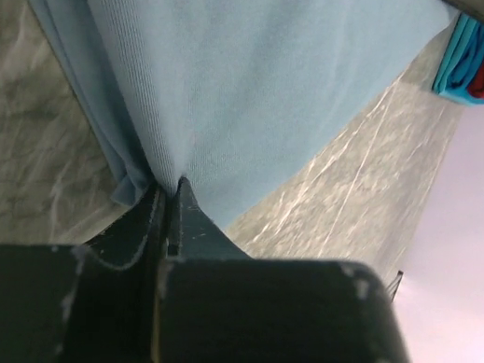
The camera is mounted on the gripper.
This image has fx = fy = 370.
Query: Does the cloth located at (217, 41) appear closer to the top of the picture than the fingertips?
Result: yes
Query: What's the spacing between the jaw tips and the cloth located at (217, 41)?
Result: 6.2 cm
